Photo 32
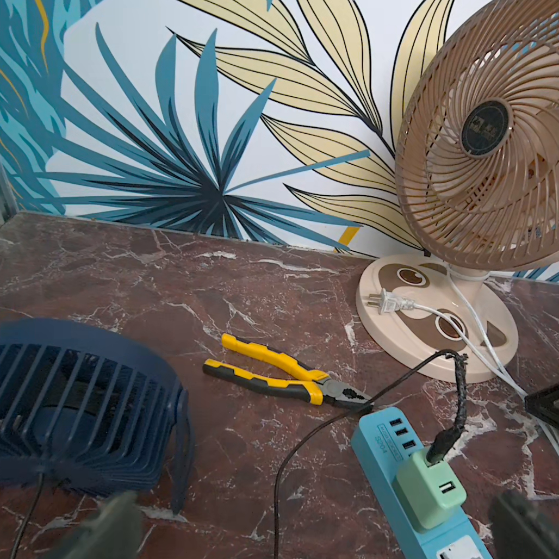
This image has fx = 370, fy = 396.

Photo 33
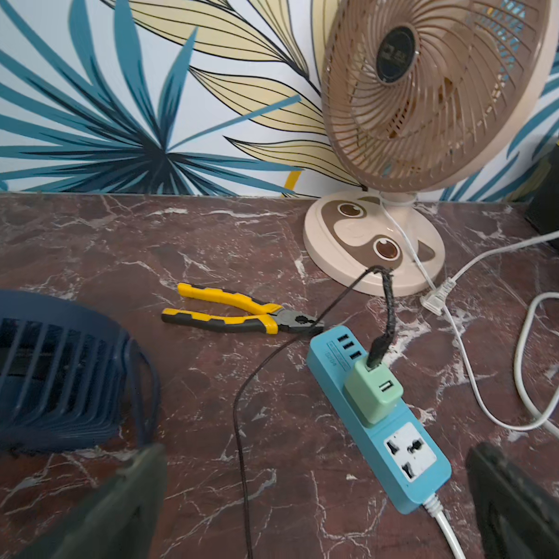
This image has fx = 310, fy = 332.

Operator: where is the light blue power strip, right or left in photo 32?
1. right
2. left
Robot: 1
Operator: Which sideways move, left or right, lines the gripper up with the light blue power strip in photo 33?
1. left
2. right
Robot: 2
